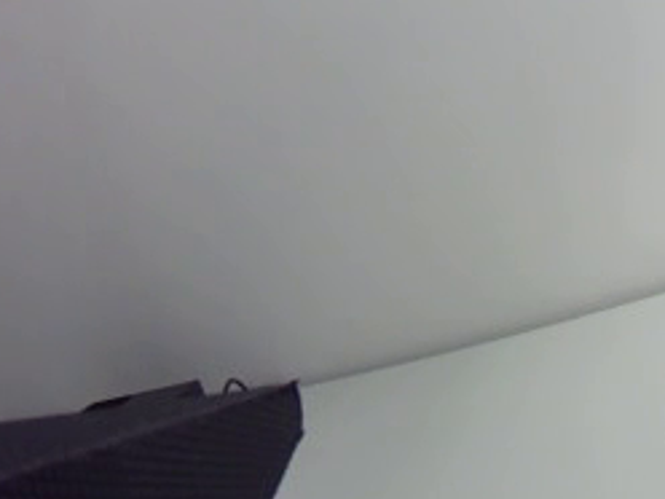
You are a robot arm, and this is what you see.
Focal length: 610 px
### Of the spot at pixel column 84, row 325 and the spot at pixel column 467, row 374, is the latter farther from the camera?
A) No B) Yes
A

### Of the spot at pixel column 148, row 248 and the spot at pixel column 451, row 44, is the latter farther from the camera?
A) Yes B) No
B

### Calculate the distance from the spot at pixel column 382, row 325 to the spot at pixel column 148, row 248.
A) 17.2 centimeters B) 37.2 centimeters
B

